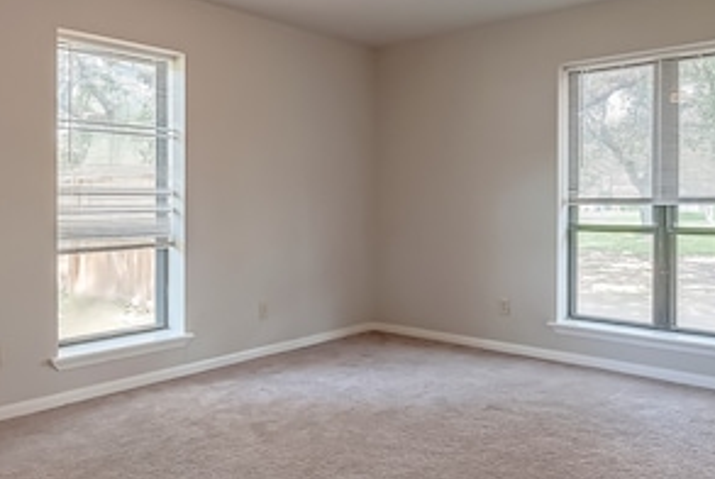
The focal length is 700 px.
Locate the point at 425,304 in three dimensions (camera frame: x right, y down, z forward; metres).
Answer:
(0.52, 0.53, 6.05)

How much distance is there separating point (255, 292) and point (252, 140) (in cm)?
111

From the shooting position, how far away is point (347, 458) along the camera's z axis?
3262 millimetres

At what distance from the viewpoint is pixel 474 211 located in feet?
18.7

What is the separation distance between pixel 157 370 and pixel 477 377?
2063 millimetres

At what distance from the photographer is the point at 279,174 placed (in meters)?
5.28

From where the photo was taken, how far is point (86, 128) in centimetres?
397

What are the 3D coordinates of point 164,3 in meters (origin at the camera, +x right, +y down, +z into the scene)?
(-1.24, -1.51, 4.30)

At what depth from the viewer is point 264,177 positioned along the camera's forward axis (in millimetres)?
5150

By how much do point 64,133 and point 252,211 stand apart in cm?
157

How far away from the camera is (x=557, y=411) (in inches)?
163

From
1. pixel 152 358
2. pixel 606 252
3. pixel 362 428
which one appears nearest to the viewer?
pixel 362 428

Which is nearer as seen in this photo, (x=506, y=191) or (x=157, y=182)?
(x=157, y=182)

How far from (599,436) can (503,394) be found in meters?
0.74

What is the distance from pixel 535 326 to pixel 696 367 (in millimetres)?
1018

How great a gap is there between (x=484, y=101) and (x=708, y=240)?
1.75m

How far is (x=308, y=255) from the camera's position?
18.4 ft

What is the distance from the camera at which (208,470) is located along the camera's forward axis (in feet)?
9.88

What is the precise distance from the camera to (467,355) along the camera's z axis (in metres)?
5.46

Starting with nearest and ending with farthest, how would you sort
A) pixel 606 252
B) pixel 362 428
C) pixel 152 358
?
pixel 362 428 < pixel 152 358 < pixel 606 252

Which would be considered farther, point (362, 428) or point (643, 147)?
point (643, 147)

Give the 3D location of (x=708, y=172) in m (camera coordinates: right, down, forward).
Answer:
(2.12, -0.43, 4.84)
